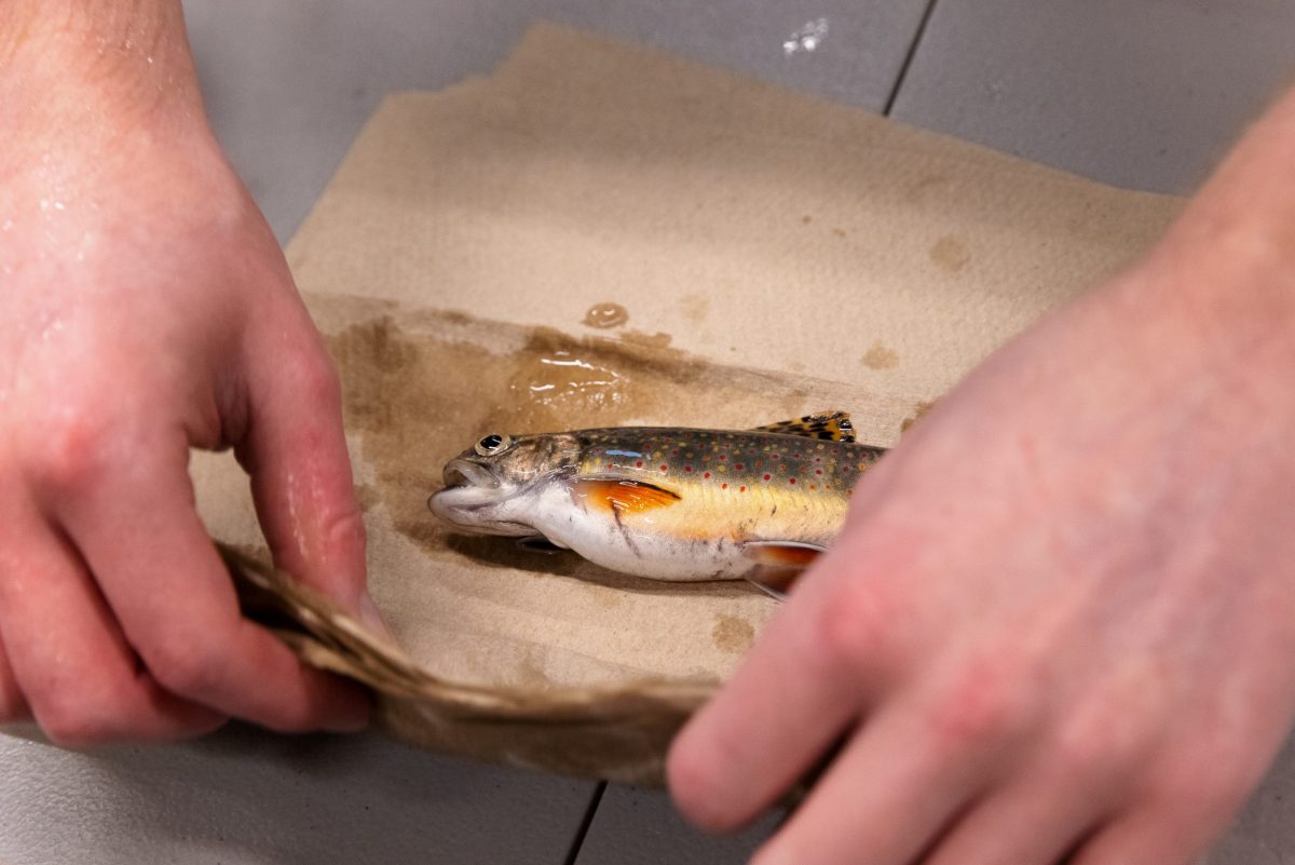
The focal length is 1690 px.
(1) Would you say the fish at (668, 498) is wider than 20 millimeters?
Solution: yes
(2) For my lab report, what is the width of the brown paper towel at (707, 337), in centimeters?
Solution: Roughly 19.2 centimeters.
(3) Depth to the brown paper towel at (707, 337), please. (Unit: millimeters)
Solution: I'd say 398 millimeters.
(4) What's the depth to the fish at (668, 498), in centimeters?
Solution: I'd say 35.6 centimeters.
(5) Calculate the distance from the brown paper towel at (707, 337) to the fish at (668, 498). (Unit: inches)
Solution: I'd say 2.2 inches.
